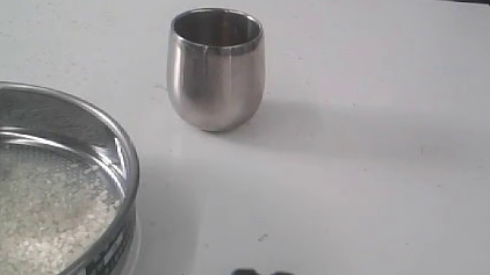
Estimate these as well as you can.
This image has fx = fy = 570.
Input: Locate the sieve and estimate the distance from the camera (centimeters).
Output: (109,146), 37.4 cm
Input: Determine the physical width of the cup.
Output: 7.0 cm
